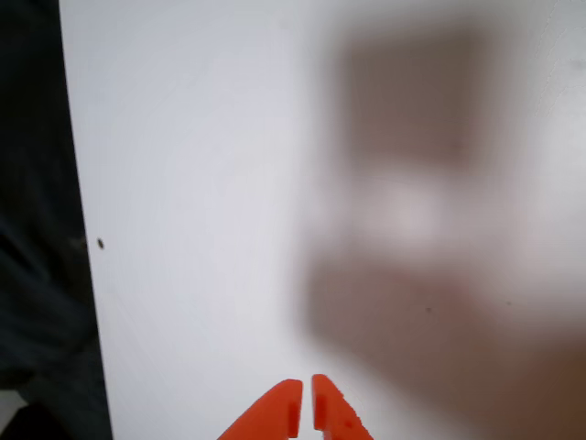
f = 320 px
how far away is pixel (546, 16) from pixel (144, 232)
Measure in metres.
0.224 metres
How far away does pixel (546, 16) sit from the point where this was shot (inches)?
3.2 inches
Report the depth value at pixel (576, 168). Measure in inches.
3.4 inches
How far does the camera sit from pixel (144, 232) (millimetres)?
218 millimetres
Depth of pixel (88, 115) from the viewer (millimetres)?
216 millimetres
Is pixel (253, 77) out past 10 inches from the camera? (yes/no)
no
